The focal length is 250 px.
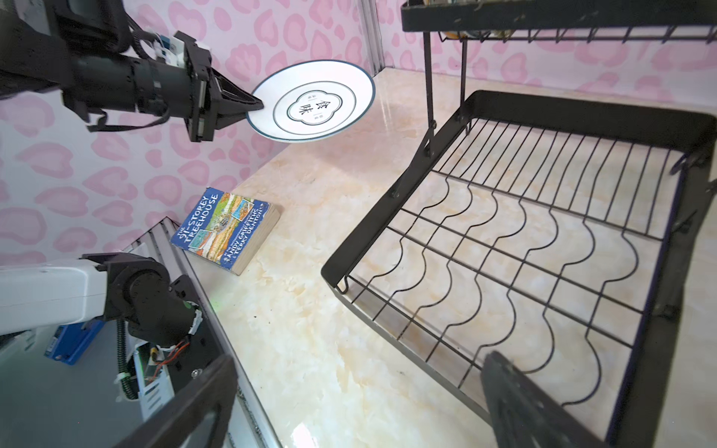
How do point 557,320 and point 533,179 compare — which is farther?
point 533,179

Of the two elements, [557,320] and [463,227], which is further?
[463,227]

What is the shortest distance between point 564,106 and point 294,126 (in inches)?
15.79

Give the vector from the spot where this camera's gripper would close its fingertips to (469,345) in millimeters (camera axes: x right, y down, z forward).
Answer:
(127, 75, 185)

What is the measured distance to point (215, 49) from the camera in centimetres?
53.8

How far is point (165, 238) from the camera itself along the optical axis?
554 mm

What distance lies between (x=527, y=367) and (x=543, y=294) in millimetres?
81

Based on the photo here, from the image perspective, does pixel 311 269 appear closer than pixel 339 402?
No

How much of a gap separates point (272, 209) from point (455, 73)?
56.9cm

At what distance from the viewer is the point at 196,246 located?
47.0 centimetres

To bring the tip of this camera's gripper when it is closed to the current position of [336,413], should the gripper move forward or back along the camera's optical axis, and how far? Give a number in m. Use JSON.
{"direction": "forward", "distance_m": 0.184}

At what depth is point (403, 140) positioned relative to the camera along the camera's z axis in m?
0.530

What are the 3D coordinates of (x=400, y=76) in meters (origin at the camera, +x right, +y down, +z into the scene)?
(0.124, -0.392, 0.708)

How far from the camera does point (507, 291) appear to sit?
295 mm

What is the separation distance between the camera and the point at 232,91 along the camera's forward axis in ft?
1.221

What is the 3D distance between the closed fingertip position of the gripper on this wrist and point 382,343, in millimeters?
231

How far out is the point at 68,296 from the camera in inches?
9.91

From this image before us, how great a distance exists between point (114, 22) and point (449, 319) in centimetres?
47.5

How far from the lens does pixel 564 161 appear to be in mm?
379

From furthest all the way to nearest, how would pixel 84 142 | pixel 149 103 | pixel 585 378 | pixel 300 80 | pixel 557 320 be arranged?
pixel 84 142 → pixel 300 80 → pixel 149 103 → pixel 557 320 → pixel 585 378

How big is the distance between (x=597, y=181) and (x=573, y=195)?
45mm

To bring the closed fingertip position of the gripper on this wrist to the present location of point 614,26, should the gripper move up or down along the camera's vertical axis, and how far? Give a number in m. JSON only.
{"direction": "up", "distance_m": 0.163}

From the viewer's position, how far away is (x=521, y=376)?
0.076m

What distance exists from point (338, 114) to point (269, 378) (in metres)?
0.355

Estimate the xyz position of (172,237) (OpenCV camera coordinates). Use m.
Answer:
(-0.373, 0.023, 0.509)

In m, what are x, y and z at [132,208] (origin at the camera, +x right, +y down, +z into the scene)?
(-0.495, -0.035, 0.555)

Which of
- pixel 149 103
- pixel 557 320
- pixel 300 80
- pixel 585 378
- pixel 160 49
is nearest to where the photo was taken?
pixel 585 378
